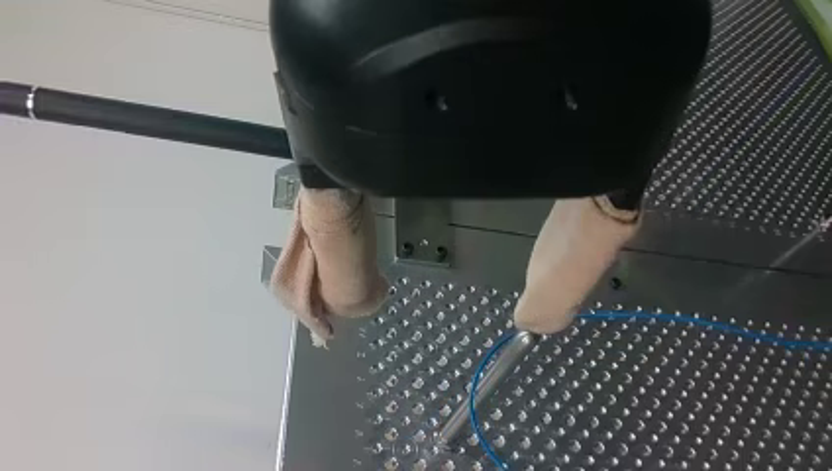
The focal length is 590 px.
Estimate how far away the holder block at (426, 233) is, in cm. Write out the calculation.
Real size ≈ 5.3 cm
Edge pixels: (395, 233), (452, 233)
Size in pixels = 452 - 395 = 57 px
Depth = focal length × real size / size in pixels = 590 × 5.3 / 57 = 54.9 cm
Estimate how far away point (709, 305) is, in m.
0.573
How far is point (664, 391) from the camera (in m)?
0.500
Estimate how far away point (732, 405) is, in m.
0.509
